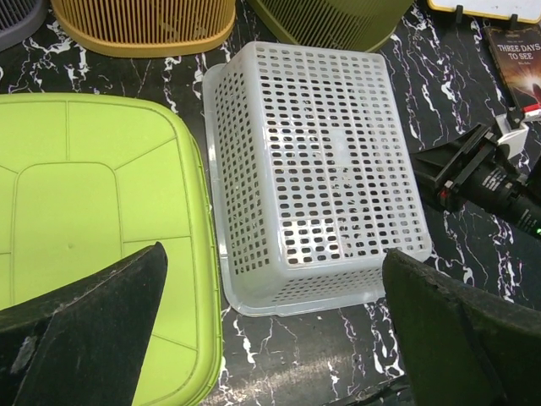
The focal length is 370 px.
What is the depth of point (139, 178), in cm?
36.0
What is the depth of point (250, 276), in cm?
39.3
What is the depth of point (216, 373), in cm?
39.7
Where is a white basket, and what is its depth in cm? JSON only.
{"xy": [314, 192], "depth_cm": 39.3}
